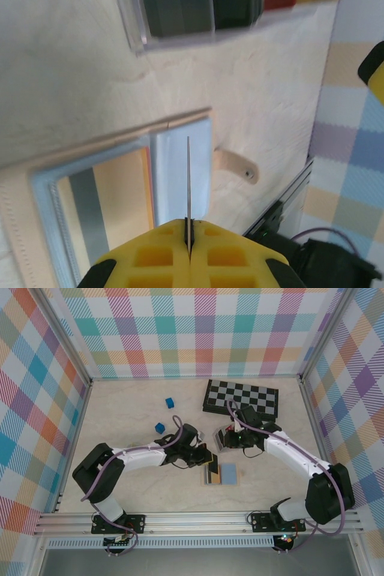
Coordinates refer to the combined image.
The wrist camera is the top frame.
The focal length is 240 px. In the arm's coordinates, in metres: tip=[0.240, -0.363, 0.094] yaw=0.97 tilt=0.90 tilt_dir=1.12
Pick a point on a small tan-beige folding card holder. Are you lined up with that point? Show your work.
Small tan-beige folding card holder: at (15, 204)
Going straight down, the gripper lands at: (100, 184)
Error right in the image ≈ -0.038 m
Error up in the image ≈ 0.003 m
Image right, in the arm's axes = (cos(yaw), sin(yaw)) = (cos(0.97), sin(0.97)) = (0.565, 0.825)
Image up, in the arm's axes = (-sin(yaw), cos(yaw)) = (-0.825, 0.565)
Move = error right × image right + error up × image up = -0.038 × (0.565, 0.825) + 0.003 × (-0.825, 0.565) = (-0.024, -0.030) m
New position = tip + move = (0.240, -0.363) + (-0.024, -0.030) = (0.216, -0.393) m
Distance to move = √((-0.024)² + (-0.030)²) = 0.038 m
Lined up (within 0.02 m)? 0.038 ≥ 0.02, so no
